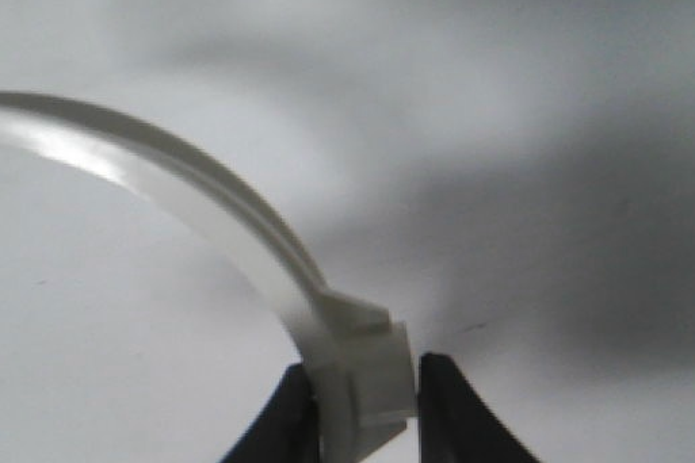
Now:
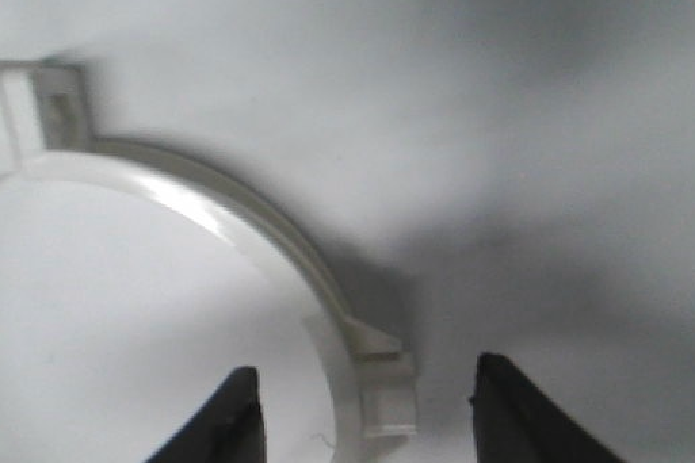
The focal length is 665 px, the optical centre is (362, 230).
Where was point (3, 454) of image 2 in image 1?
out of view
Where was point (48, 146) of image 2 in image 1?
out of view
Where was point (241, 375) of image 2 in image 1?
on the gripper
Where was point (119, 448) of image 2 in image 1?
out of view
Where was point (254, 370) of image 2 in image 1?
on the gripper
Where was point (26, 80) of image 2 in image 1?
out of view
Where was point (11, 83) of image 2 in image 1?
out of view
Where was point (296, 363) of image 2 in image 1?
out of view
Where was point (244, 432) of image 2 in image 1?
on the gripper
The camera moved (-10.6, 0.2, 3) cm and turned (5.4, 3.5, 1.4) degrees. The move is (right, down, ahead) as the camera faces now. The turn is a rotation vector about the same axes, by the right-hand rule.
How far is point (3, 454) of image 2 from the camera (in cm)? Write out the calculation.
Match in image 1: out of view, so can't triangulate
Estimated depth ~ 16.3 cm
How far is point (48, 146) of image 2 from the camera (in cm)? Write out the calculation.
Match in image 1: out of view, so can't triangulate
Estimated depth ~ 12.5 cm
